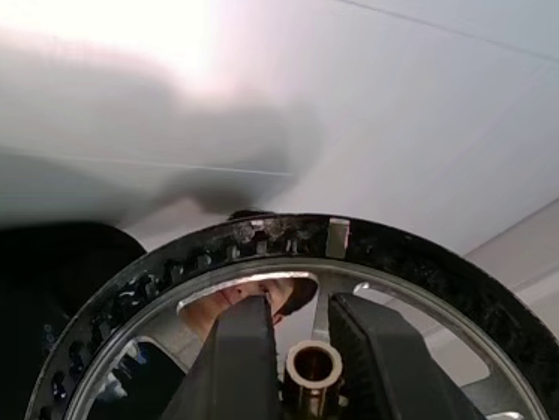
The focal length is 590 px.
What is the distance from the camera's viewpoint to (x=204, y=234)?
0.397 feet

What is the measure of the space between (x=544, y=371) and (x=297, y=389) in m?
0.066

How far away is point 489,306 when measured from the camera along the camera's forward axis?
0.406 feet

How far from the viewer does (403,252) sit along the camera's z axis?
0.124 metres

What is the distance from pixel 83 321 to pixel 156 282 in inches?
0.82

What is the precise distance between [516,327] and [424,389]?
60mm

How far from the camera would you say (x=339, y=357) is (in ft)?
0.278

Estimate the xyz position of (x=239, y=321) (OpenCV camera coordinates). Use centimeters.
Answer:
(-0.6, 1.6, 8.4)

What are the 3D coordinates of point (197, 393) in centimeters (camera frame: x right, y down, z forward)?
(-1.0, 2.3, 6.9)

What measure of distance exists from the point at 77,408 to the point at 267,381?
67mm

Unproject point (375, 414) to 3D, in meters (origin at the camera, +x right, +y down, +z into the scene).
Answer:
(0.012, 0.025, 0.070)

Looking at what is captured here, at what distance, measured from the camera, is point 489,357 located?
0.394ft

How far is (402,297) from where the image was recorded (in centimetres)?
12.4

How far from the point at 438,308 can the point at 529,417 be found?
0.028 metres

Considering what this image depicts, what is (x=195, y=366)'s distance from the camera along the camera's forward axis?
76mm

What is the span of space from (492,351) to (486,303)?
0.034ft

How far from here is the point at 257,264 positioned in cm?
11.7

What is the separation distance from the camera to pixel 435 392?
0.235ft
